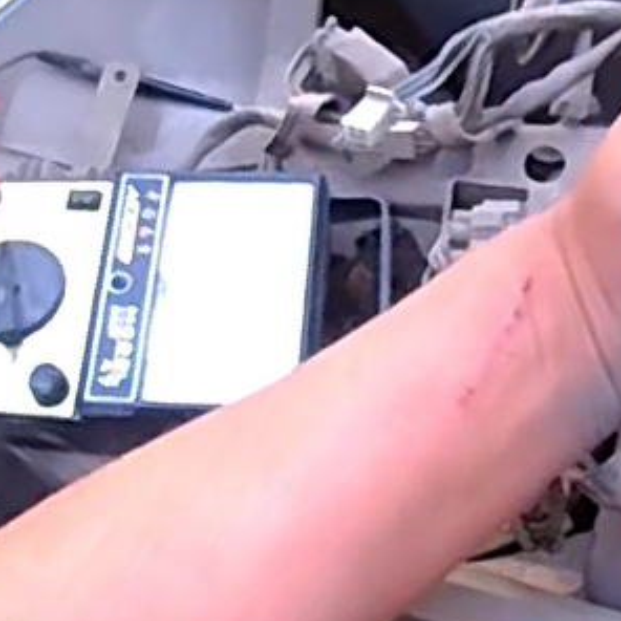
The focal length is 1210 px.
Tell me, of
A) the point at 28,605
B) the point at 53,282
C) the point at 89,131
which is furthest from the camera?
the point at 89,131

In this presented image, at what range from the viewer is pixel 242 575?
33.0cm

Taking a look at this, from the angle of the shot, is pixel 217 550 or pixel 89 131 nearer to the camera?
pixel 217 550

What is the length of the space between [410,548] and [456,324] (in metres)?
0.07

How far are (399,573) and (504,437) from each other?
0.05 m

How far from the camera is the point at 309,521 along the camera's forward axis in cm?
33.4

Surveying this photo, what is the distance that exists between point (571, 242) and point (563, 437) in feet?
0.19

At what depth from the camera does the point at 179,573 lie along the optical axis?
1.075 feet

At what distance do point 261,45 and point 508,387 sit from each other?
0.32 m

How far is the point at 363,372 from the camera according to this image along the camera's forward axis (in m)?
0.35

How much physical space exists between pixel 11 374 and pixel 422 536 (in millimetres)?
200

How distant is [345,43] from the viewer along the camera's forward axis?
0.54 m

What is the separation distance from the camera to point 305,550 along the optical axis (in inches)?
13.14

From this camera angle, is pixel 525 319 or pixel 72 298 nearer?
pixel 525 319

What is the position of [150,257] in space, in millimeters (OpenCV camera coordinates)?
(-65, -22, 485)

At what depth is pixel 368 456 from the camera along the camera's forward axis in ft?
1.11

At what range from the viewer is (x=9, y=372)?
0.48 meters

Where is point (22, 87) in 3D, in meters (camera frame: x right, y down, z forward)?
(-0.156, -0.121, 0.644)

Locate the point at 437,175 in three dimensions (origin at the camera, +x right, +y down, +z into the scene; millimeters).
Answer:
(55, -59, 527)

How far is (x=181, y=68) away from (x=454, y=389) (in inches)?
13.68

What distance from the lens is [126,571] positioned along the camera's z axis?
0.33 meters

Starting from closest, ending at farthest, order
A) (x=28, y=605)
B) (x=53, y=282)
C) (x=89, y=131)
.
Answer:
(x=28, y=605)
(x=53, y=282)
(x=89, y=131)
